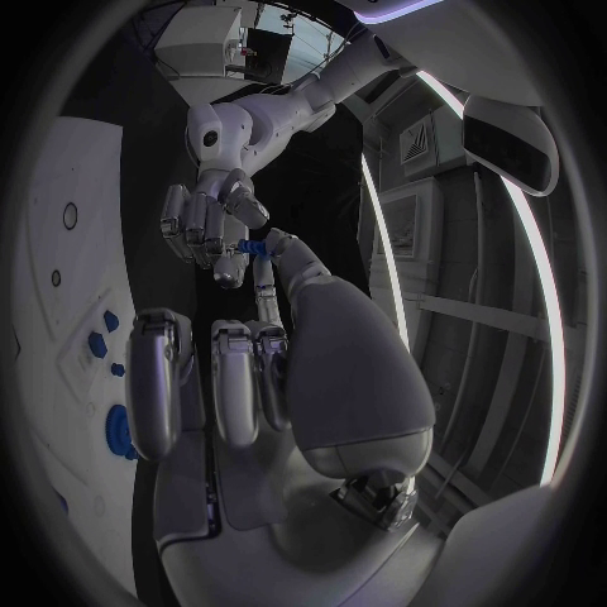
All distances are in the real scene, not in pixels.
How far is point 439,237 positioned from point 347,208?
60.27 inches

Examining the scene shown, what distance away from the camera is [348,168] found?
1.076m

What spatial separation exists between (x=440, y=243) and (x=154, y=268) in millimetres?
2563

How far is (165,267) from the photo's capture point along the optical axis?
333mm

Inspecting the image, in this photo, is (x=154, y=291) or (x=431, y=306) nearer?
(x=154, y=291)

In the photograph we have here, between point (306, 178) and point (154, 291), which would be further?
point (306, 178)

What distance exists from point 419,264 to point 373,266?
2.393 ft

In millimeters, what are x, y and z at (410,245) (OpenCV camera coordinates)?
(1416, -578, 1820)

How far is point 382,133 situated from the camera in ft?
7.008

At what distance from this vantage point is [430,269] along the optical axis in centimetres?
162.1

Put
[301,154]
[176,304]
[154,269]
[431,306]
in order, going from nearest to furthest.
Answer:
[154,269] < [176,304] < [301,154] < [431,306]

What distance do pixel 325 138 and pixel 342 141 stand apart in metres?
0.157

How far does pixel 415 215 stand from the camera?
5.617 ft

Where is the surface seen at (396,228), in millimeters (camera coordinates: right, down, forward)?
(1336, -817, 1996)

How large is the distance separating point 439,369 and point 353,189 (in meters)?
2.020

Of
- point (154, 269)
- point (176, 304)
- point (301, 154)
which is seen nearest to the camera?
point (154, 269)

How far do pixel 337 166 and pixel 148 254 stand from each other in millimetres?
1195

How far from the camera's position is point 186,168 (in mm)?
361

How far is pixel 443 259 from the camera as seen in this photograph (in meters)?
1.620

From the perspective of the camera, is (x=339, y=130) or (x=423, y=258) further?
(x=423, y=258)

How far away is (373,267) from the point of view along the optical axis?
2358 mm

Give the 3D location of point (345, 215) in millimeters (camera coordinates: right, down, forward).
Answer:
(321, -475, 1063)

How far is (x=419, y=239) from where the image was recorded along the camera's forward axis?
1704 millimetres
